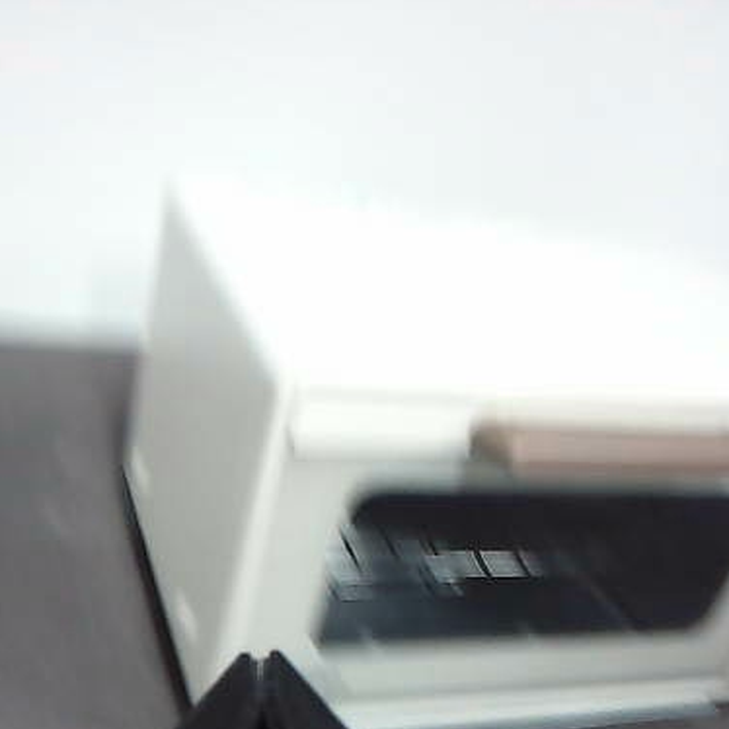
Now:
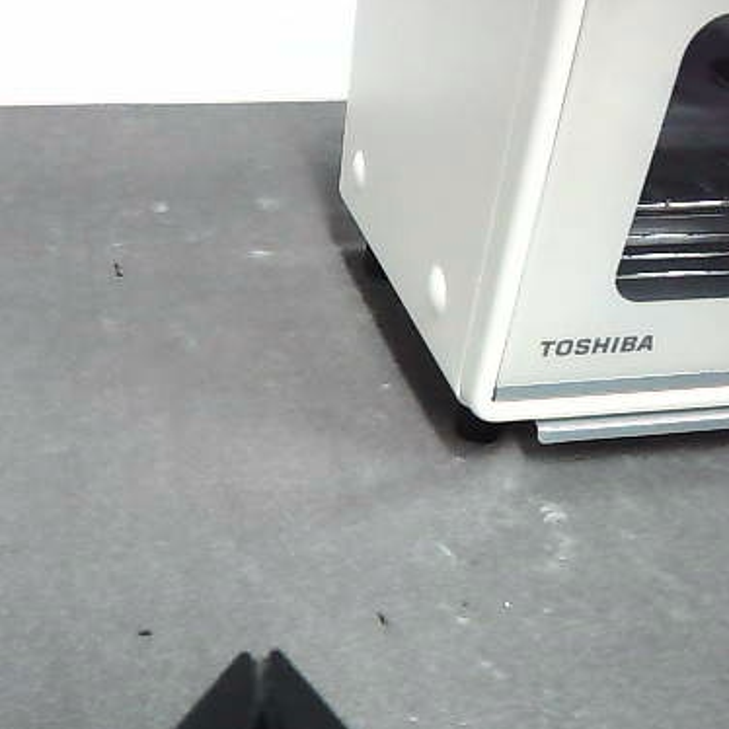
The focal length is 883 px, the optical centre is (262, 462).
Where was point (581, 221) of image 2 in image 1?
[282, 609]
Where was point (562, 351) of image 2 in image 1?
hidden
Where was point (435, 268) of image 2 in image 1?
[187, 606]
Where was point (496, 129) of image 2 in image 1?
[224, 538]
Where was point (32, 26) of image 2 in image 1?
out of view
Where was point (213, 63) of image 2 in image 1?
[33, 308]
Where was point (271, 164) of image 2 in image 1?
[76, 417]
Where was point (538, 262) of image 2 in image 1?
[252, 633]
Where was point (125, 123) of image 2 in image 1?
out of view
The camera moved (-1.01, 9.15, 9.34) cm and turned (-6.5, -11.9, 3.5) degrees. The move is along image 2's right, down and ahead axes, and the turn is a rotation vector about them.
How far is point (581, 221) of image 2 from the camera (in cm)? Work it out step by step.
In image 1: (282, 609)
Lens distortion: small
Without the rotation = (282, 609) rotated by (6.5, 11.9, -3.5) degrees = (474, 503)
Disparity in y = 503 − 221 = 282 px
Pixels from centre = 503 − 462 = 41 px
Depth = (focal length × move down − pixels from centre × move ahead) ÷ disparity = (883 × 9.15 − 41 × 9.34) ÷ 282 = (8079.45 − 382.94) ÷ 282 = 7696.51 ÷ 282 = 27.3 cm
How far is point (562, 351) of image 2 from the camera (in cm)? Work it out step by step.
In image 1: hidden, so can't triangulate
Depth ≈ 30.6 cm
